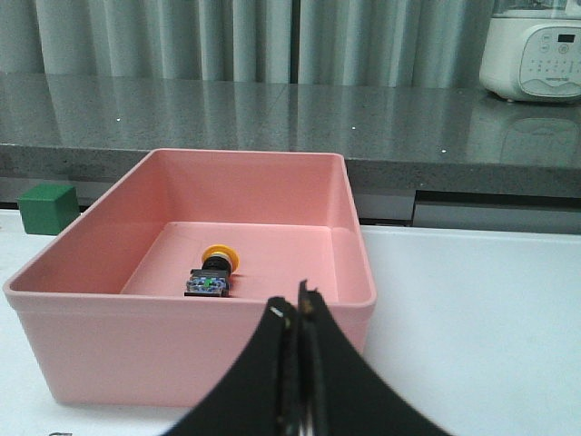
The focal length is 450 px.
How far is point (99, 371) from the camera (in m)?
0.310
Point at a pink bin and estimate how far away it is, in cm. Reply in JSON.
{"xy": [115, 333], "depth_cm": 29.2}
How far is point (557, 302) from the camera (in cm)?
45.4
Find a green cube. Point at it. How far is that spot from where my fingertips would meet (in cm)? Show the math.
Where the fingertips would meet: pixel (299, 330), depth ≈ 11.7 cm
Green cube: pixel (49, 206), depth ≈ 54.7 cm
Ahead = object depth - fingertip depth = 54.7 - 11.7 = 43.0 cm
Right of the fingertips ≈ -29.2 cm
Down from the fingertips ≈ -3.3 cm
Distance = √(ahead² + right² + down²) = √(43.0² + (-29.2)² + (-3.3)²) = 52.1 cm
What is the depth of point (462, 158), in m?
0.584
